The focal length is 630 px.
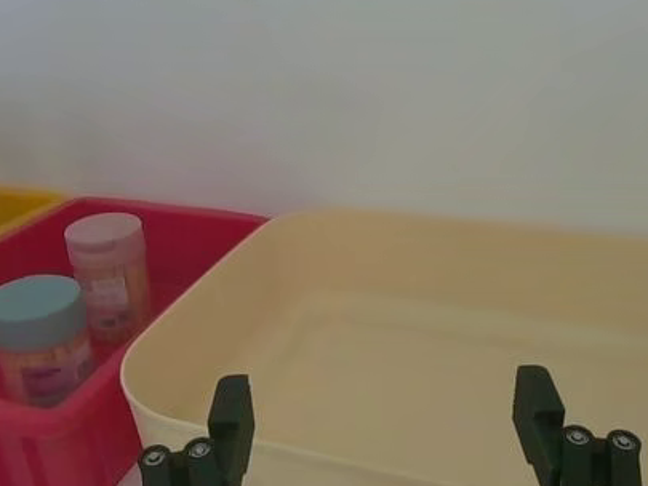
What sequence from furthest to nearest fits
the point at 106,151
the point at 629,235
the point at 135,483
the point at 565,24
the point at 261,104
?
the point at 106,151
the point at 261,104
the point at 629,235
the point at 565,24
the point at 135,483

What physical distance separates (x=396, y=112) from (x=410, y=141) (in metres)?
0.02

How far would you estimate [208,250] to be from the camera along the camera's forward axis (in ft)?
1.62

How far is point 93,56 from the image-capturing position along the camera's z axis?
50.0 centimetres

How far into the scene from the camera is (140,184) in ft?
1.75

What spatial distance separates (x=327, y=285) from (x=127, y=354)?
21.1cm

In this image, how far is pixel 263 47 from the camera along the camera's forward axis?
45.4cm

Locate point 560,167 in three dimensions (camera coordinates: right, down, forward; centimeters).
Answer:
(16.1, -5.2, 41.8)

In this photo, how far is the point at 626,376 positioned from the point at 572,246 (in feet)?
0.31

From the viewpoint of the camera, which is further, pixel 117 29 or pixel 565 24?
pixel 117 29

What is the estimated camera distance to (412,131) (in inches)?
17.47

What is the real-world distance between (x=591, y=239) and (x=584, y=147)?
0.207ft

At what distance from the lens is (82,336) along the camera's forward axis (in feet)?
1.14

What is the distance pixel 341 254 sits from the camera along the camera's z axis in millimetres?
477

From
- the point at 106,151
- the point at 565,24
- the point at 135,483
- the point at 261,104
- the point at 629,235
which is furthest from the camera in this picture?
the point at 106,151

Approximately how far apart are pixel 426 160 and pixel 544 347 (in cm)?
15.5

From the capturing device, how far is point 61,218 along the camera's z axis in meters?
0.50

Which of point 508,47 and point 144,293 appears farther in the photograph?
point 144,293

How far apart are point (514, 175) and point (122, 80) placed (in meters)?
0.31

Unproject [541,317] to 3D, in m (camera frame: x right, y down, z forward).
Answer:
(0.155, 0.053, 0.440)

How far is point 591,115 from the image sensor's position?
398 mm

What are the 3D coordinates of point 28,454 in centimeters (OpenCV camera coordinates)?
(-13.3, 9.6, 28.7)

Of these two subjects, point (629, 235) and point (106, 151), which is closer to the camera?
point (629, 235)
